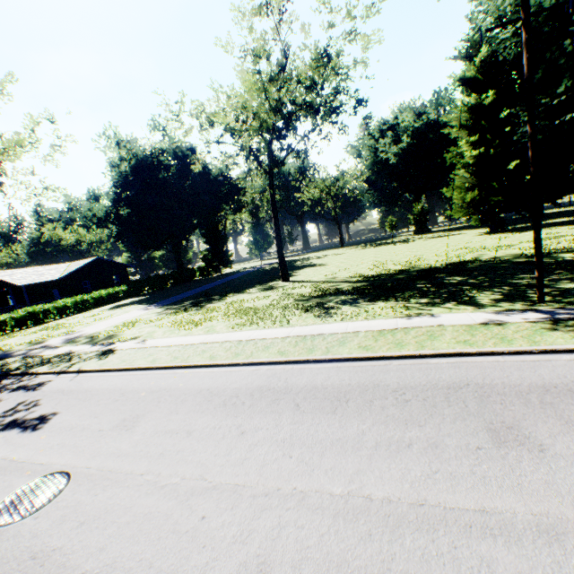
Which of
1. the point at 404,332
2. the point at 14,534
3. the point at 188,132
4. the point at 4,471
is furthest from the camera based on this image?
the point at 188,132

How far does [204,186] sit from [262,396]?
46799 mm

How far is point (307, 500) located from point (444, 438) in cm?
247

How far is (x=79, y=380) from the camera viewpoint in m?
10.8

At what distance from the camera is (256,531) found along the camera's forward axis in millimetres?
3773

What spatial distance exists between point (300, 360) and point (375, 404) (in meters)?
3.09

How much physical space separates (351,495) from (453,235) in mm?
48826

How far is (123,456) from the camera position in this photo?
5.82 metres

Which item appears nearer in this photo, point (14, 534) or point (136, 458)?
point (14, 534)

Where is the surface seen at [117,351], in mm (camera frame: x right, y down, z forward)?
(-8036, 3032, 13570)

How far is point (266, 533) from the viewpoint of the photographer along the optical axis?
12.2 ft

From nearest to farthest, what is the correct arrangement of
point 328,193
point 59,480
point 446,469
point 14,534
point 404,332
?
1. point 446,469
2. point 14,534
3. point 59,480
4. point 404,332
5. point 328,193

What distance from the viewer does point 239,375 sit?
8672mm

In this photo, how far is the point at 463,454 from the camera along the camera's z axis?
4363mm

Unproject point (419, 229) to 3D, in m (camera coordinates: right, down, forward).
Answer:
(30.85, -13.49, 66.94)

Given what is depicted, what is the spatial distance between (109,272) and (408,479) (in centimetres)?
5072

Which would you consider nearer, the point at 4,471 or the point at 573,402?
the point at 573,402

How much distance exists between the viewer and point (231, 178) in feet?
169

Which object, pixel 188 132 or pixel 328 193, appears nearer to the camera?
pixel 188 132

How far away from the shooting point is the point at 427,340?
27.5ft

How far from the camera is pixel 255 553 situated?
3500 mm

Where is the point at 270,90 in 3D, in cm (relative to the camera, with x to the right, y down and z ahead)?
(-135, -1596, 2327)

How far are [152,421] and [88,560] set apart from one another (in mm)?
3267
